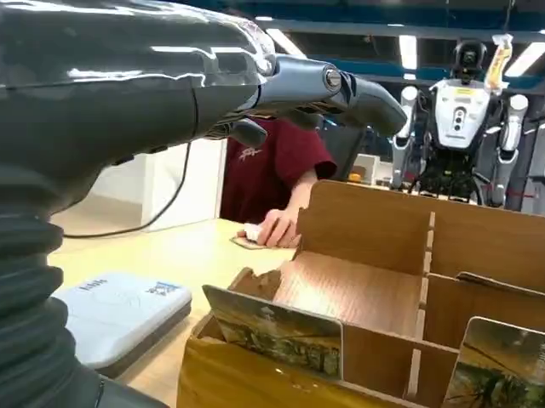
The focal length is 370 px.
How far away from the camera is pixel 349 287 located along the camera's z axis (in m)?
0.244

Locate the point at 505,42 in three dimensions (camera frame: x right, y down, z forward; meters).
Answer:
(1.077, -0.749, 1.614)

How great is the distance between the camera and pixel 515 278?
231mm

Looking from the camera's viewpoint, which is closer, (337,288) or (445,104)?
(337,288)

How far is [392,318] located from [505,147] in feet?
5.936

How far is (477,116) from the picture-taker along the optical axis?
1666 millimetres

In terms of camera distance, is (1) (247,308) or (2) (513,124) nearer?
(1) (247,308)

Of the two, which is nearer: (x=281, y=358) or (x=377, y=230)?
(x=281, y=358)

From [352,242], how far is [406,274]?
4.4cm

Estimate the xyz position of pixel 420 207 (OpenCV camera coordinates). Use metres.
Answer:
(0.102, 0.003, 0.247)

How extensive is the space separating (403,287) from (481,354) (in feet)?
0.384

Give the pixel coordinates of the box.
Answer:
(421, 290)

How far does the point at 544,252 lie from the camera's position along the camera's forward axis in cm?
22.3

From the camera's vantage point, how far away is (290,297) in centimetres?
23.7

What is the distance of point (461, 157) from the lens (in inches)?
71.21

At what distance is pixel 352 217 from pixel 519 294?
119 mm

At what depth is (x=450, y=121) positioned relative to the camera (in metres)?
1.735

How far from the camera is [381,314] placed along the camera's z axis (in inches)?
8.68
